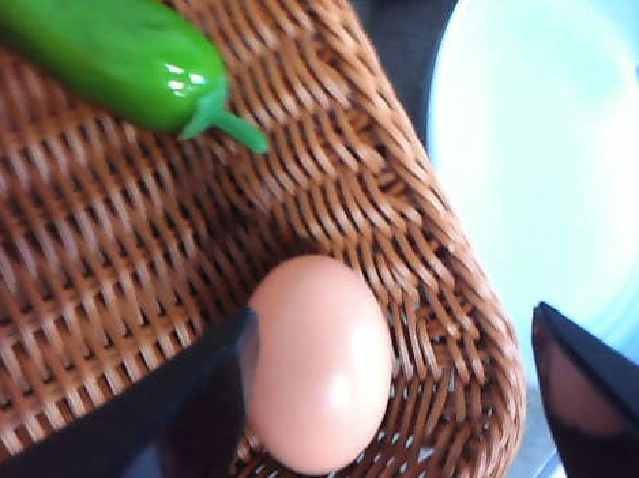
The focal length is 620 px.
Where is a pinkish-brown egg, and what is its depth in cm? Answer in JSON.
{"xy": [319, 394], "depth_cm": 16.2}
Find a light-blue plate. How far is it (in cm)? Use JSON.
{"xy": [567, 160], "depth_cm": 32.5}
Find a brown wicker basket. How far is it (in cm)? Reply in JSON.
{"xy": [116, 237], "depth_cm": 18.0}
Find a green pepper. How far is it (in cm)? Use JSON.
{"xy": [104, 37], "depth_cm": 15.7}
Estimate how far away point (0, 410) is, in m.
0.154
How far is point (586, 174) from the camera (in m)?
0.333
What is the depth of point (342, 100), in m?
0.184
